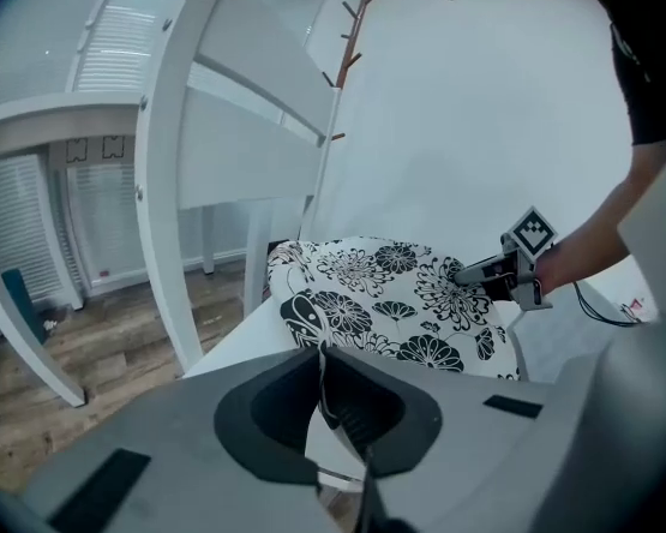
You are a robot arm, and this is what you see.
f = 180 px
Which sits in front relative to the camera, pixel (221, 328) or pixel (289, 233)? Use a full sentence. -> Pixel (221, 328) and pixel (289, 233) differ in depth, and the closer of them is pixel (221, 328).
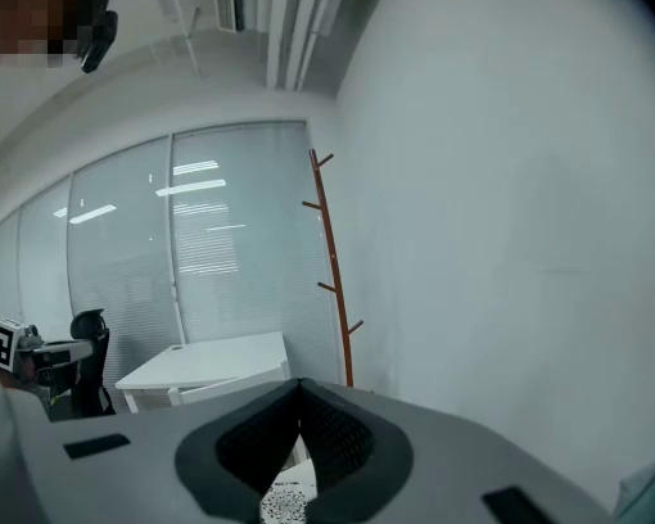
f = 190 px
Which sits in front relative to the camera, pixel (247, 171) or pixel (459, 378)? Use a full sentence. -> Pixel (247, 171) and pixel (459, 378) differ in depth, and the closer of them is pixel (459, 378).
